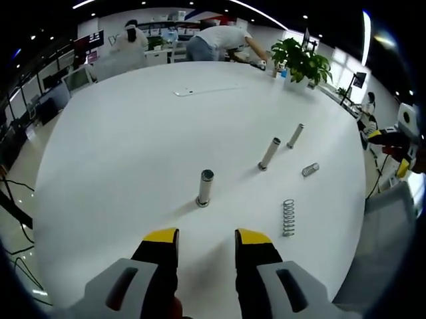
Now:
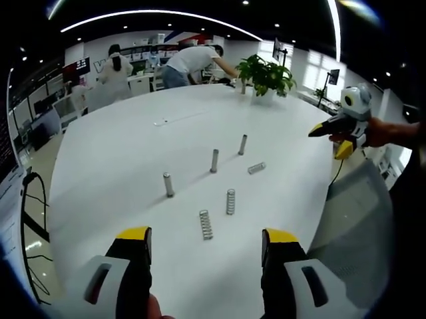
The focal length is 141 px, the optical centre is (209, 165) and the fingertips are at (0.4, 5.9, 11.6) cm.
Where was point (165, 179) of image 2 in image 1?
[204, 181]
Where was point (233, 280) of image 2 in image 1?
out of view
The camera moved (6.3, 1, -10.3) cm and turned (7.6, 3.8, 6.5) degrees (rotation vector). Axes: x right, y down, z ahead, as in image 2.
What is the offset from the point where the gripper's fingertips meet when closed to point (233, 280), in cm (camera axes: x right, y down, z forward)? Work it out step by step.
In image 1: out of view, so can't triangulate
Estimated depth ≈ 15.5 cm
Right of the camera ≈ 3.5 cm
Down from the camera ≈ 16.9 cm
Offset = (right, down, depth) − fingertips = (3.5, 16.9, 15.5) − (0.4, 5.9, 11.6) = (3.1, 11.0, 3.9) cm
Between the fingers? no
